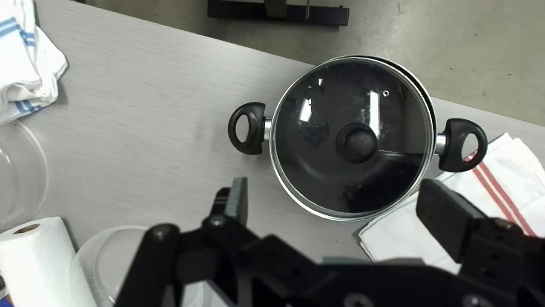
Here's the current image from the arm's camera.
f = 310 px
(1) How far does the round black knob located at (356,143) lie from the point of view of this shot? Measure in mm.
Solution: 423 mm.
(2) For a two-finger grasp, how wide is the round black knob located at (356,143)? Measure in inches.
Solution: 2.2 in.
